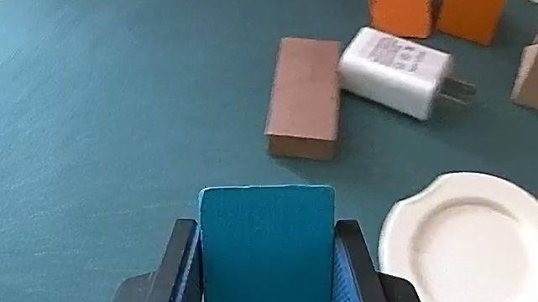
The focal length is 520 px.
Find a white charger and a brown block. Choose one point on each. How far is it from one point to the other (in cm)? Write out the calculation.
White charger: pixel (396, 72), depth ≈ 21.0 cm
Brown block: pixel (303, 102), depth ≈ 20.9 cm
Offset across the image ≈ 4.1 cm
Depth offset = 21.0 - 20.9 = 0.1 cm
Distance = √(offset across the image² + depth offset²) = √(4.1² + 0.1²) = 4.1 cm
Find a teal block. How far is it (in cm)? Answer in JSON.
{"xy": [266, 238], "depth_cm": 10.9}
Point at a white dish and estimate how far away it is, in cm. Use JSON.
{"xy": [480, 250], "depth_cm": 15.7}
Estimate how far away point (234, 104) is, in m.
0.229
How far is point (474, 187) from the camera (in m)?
0.170
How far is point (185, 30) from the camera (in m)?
0.266
